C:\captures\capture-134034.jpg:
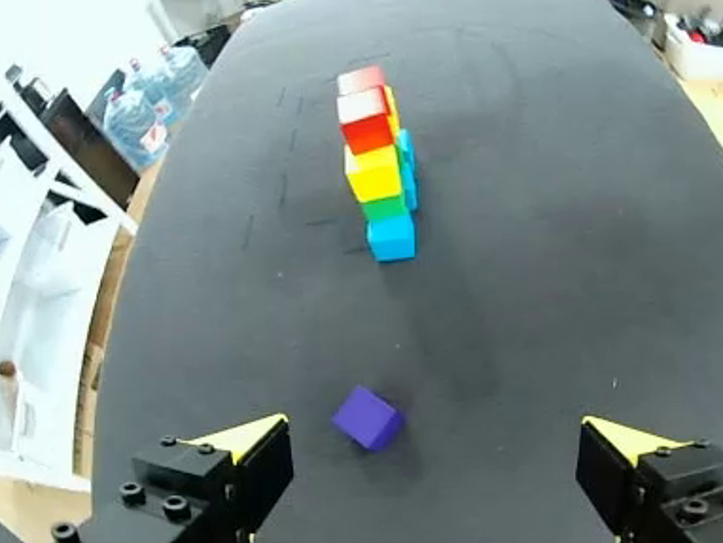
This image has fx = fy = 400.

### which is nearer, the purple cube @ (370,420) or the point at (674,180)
the purple cube @ (370,420)

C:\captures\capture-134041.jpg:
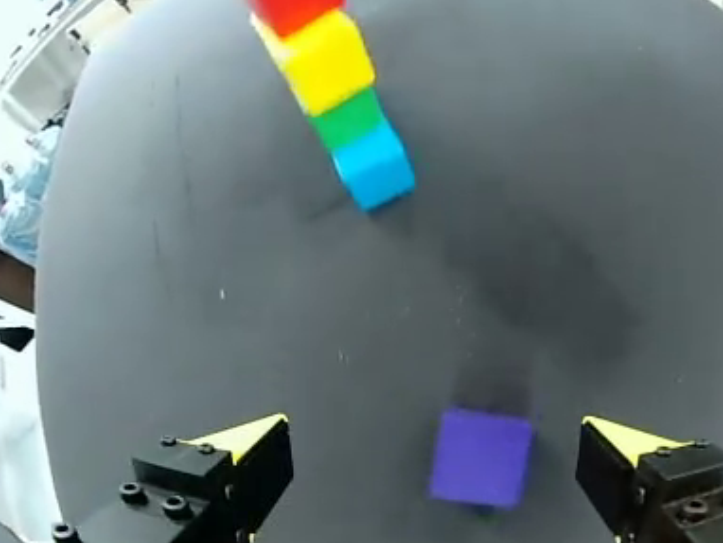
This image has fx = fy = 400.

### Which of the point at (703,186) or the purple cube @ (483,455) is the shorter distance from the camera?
the purple cube @ (483,455)

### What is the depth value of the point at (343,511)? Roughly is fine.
approx. 151 mm

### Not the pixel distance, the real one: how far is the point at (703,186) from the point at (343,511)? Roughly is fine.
approx. 239 mm

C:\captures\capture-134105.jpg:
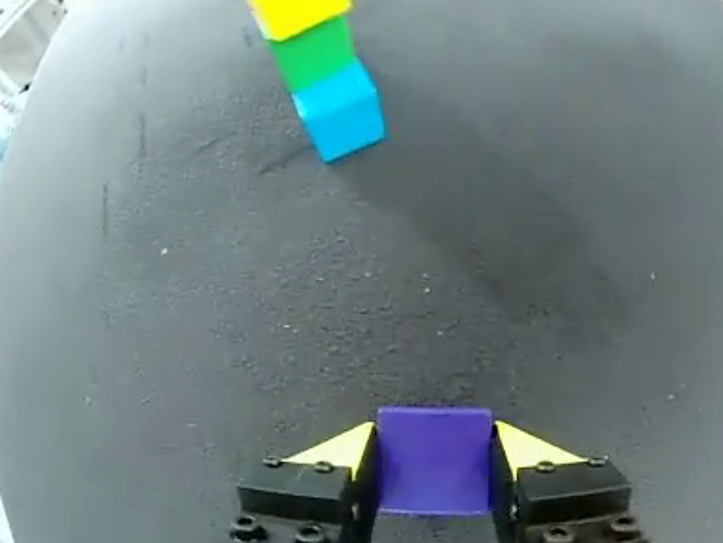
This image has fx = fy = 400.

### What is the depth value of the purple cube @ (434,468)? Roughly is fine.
approx. 96 mm

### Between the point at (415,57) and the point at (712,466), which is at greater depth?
the point at (415,57)

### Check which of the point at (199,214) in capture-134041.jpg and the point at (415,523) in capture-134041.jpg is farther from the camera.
the point at (199,214) in capture-134041.jpg

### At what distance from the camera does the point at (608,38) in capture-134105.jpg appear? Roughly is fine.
approx. 173 mm

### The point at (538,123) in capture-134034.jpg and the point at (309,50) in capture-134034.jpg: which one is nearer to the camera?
the point at (538,123) in capture-134034.jpg

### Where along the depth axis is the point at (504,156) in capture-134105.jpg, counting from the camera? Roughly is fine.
approx. 158 mm

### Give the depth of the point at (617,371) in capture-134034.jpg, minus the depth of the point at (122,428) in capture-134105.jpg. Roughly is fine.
69 mm

